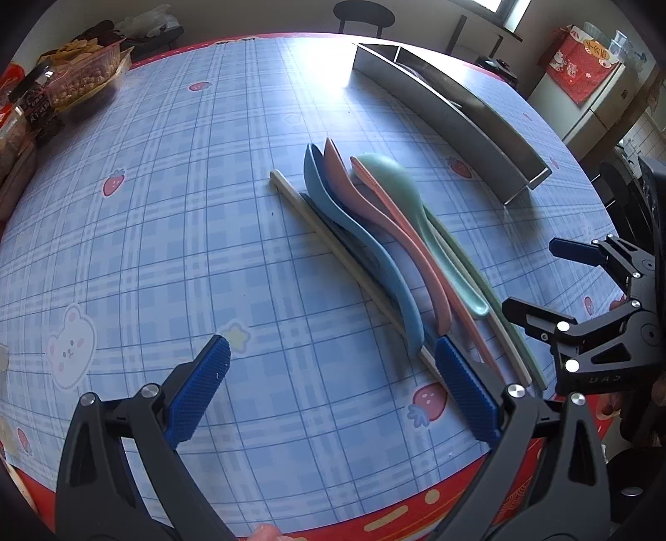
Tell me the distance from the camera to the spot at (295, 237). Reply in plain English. I'd estimate 16.0 centimeters.
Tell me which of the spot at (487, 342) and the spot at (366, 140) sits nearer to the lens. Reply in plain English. Looks like the spot at (487, 342).
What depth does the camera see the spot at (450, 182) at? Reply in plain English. About 20.7 centimeters from the camera.
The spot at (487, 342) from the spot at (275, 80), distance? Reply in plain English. 33.6 centimeters
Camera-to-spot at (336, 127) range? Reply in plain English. It's 21.2 centimeters away.
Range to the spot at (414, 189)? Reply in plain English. Approximately 16.8 centimeters.
